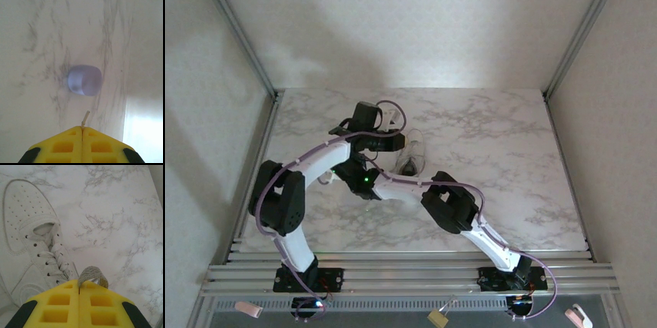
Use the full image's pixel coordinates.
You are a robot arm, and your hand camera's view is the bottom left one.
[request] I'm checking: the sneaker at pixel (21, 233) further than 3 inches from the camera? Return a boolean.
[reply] true
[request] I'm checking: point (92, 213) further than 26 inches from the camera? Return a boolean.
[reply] false
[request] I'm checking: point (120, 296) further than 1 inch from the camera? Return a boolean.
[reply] true
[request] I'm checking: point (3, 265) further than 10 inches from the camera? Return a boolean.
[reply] false
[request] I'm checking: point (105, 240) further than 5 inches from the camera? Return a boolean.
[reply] true
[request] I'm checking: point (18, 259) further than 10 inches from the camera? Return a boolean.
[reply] false
